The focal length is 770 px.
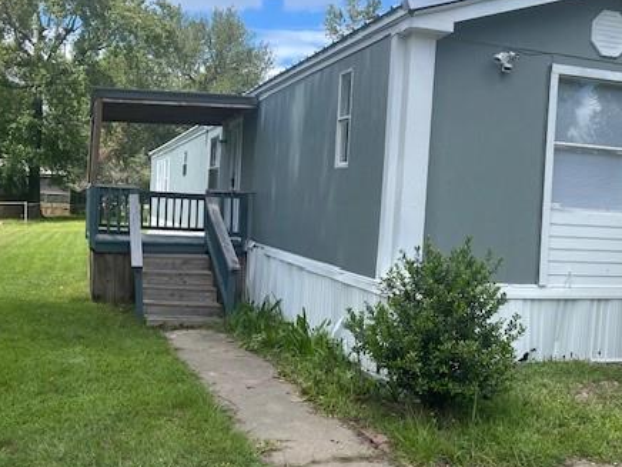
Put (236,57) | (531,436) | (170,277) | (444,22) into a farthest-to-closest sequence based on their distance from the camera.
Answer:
(236,57) > (170,277) > (444,22) > (531,436)

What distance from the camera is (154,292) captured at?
33.3 ft

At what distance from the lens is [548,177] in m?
6.97

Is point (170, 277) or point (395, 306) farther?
point (170, 277)

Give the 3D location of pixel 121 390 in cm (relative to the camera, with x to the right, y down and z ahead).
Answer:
(-146, 121, 601)

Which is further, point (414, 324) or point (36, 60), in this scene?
point (36, 60)

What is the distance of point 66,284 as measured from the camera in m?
12.6

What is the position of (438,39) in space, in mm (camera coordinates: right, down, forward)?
(1098, -1669, 6523)

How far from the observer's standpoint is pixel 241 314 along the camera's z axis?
30.5 ft

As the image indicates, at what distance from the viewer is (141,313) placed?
31.2 ft

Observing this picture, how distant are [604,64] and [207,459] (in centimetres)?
516

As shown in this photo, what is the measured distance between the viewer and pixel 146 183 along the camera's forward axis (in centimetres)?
4921

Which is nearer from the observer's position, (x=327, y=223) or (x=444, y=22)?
(x=444, y=22)

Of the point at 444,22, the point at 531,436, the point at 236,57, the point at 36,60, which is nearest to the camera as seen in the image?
the point at 531,436

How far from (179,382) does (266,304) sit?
363cm

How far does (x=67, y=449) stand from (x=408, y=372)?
214 centimetres

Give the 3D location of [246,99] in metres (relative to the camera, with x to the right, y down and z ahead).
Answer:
(-1.00, -2.07, 11.81)

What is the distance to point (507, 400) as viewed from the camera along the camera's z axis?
5.48 meters

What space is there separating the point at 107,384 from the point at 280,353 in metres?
2.03

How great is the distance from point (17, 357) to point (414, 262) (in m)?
3.93

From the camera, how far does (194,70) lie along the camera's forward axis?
49.2 meters

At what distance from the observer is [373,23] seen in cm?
696

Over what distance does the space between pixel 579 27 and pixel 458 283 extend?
3.37 metres
